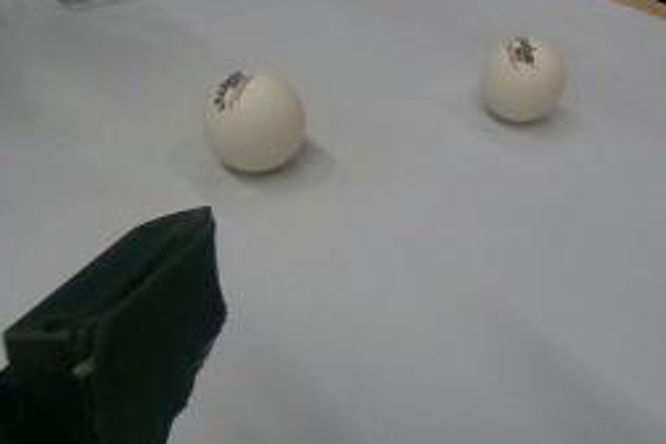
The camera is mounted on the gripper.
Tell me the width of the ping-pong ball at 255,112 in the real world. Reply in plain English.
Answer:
roughly 1.4 in
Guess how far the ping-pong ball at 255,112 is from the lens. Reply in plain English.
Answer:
8.4 in or so.
